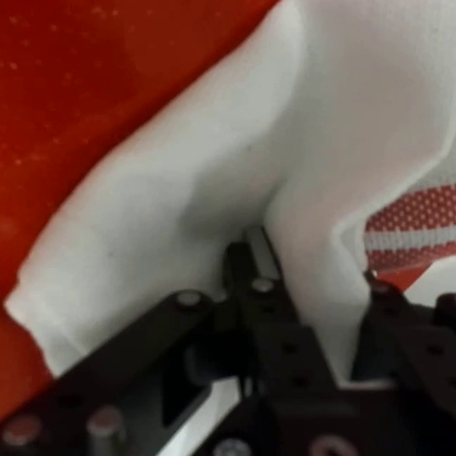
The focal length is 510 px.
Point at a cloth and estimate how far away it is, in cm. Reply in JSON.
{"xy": [364, 135], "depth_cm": 14.2}
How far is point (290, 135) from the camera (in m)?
0.15
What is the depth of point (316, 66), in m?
0.14
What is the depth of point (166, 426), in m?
0.11
